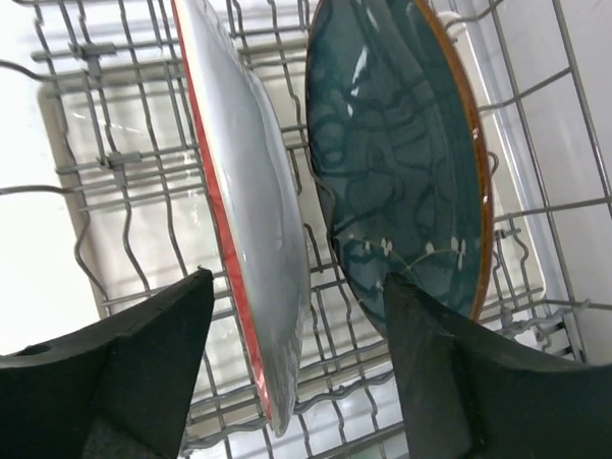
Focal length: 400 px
Need depth of the rack at 80,162 from the camera. [metres] Answer: approximately 0.293 meters
Between the rack at 80,162 and the teal-blue plate at 395,162, how far is it? [metres] Answer: approximately 0.228 meters
Give me the depth of the teal-blue plate at 395,162. [metres] Answer: approximately 0.217 meters
the camera and pixel 435,311 more than 0.2 meters apart? (Y/N) Answer: N
Depth estimate for pixel 566,318, please. [metres] Answer: approximately 0.362 meters
How far are pixel 594,50 and pixel 25,102 from each other? [metres] Answer: approximately 0.482 meters
Is pixel 301,205 less than 0.1 meters away from where the picture was taken? (Y/N) Answer: N
Going by depth from the camera, is pixel 195,324 the nearer one relative to pixel 162,204? (Y/N) Answer: Y
